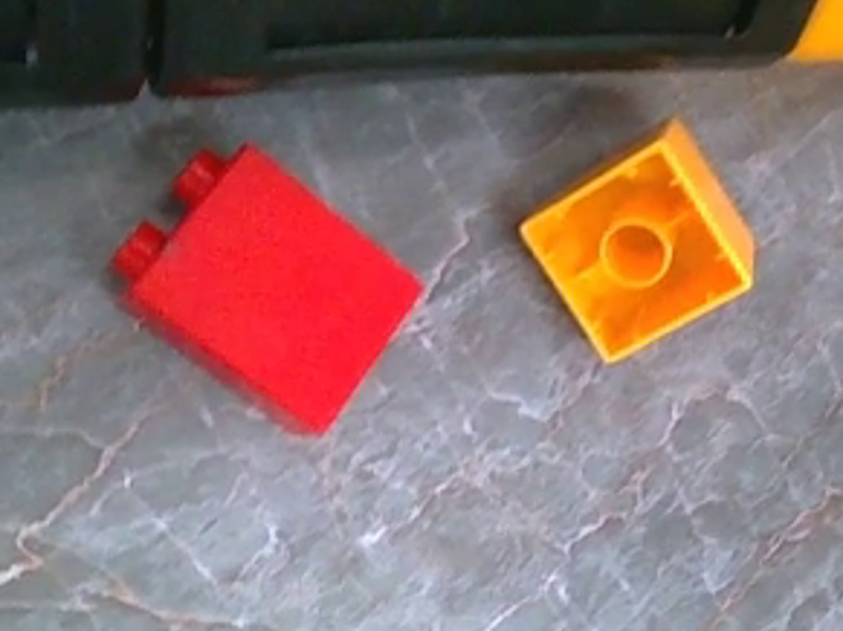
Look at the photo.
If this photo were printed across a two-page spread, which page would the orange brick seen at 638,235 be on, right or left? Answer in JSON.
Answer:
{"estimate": "right"}
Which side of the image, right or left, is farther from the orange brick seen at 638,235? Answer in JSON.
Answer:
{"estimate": "left"}
